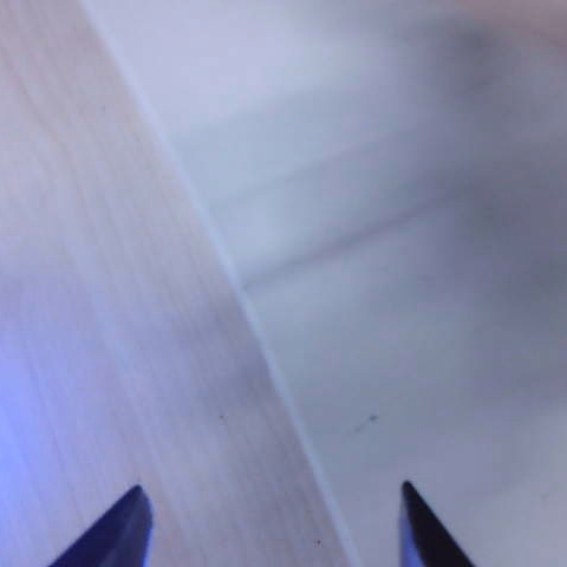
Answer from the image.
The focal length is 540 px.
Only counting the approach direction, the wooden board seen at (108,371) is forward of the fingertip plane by 11.9 centimeters.
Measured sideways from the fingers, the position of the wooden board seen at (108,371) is 9.2 centimeters left.
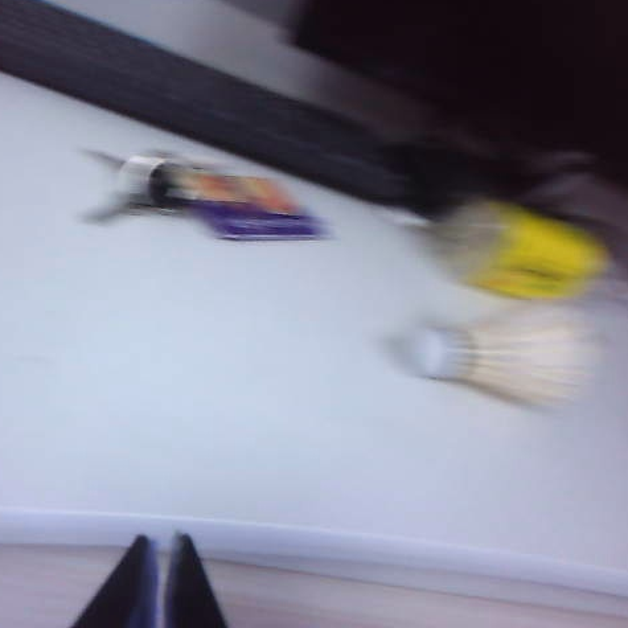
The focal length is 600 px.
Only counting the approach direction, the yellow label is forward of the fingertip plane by 34.4 centimeters.
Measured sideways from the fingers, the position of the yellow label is 24.0 centimeters right.
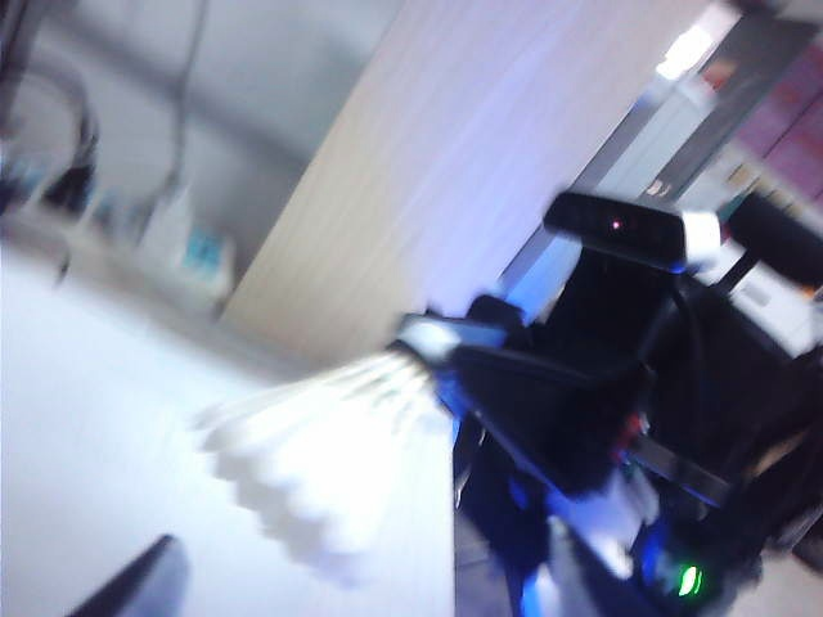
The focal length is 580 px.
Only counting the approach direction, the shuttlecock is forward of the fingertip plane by 5.1 centimeters.
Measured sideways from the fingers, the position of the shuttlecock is 2.1 centimeters left.
